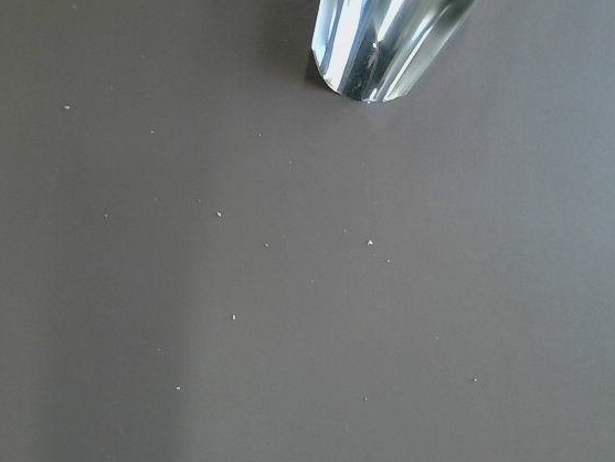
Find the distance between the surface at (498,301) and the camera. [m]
Approx. 0.356 m.

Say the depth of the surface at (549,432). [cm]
Approx. 36.5 cm.

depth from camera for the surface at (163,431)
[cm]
Approx. 34.2 cm.

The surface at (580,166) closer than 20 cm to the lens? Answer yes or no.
No.

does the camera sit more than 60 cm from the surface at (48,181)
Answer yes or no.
No.

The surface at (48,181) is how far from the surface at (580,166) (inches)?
Approx. 14.0 in.

